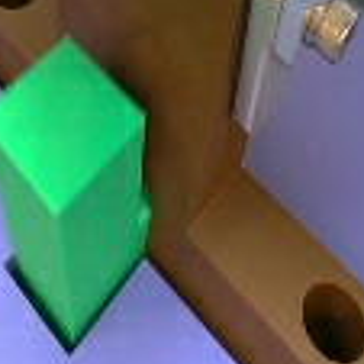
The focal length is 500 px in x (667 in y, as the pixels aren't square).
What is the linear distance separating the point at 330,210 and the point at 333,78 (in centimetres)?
4.7

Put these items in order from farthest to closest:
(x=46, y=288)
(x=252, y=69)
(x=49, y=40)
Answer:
(x=49, y=40) > (x=46, y=288) > (x=252, y=69)

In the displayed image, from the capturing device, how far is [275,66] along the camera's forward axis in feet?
0.394

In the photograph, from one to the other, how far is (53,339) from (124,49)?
74 mm

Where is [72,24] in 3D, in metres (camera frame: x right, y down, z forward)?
(-0.033, -0.036, 0.149)

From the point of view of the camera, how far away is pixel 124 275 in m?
0.172

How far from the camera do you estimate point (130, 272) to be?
17.5 cm

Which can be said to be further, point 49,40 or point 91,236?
point 49,40

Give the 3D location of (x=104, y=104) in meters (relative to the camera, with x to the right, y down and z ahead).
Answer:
(-0.020, -0.015, 0.129)

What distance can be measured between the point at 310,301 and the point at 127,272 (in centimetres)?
6.0

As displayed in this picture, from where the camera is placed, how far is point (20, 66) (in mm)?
184

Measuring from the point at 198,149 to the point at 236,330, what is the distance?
0.163ft

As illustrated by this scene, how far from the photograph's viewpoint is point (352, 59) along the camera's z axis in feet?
0.706

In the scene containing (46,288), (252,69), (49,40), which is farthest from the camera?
(49,40)

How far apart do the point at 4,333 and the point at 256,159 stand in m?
0.100

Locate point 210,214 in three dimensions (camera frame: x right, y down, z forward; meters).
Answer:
(0.009, 0.007, 0.160)

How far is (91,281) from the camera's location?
0.151 m

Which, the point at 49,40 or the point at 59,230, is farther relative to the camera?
the point at 49,40

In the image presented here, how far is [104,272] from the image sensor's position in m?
0.156

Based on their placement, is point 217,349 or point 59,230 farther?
point 217,349

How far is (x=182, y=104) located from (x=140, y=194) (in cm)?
4.1

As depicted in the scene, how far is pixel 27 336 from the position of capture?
16.2 cm

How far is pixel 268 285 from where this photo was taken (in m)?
0.152
